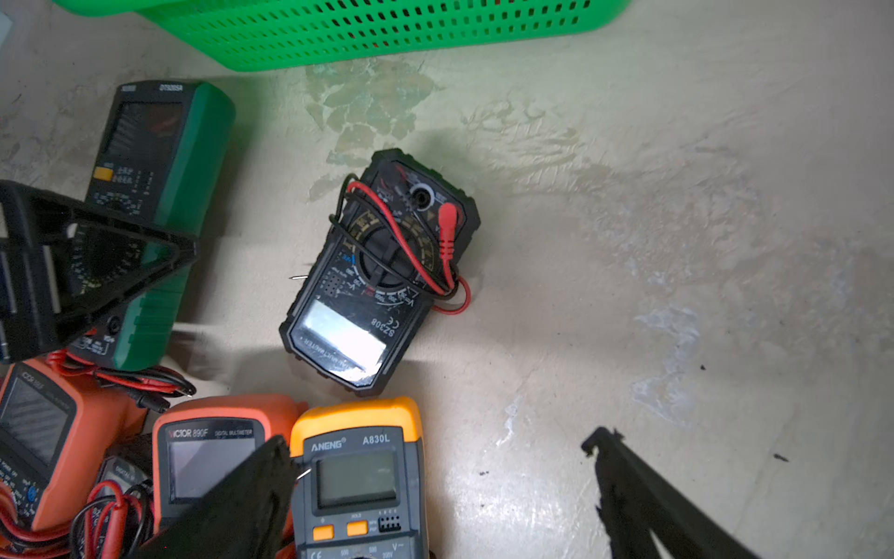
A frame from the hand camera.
Q: In this photo, would you say the basket at <253, 36> is down or up from the black multimeter at <358, 311>?
[A] up
[B] down
A: A
Q: is the robot's hand on the left or right of the black multimeter at <358, 311> in this shot?
[A] right
[B] left
A: A
Q: Which way along the left-right axis of the frame is the basket at <253, 36> from the hand?
[A] left
[B] right
A: A
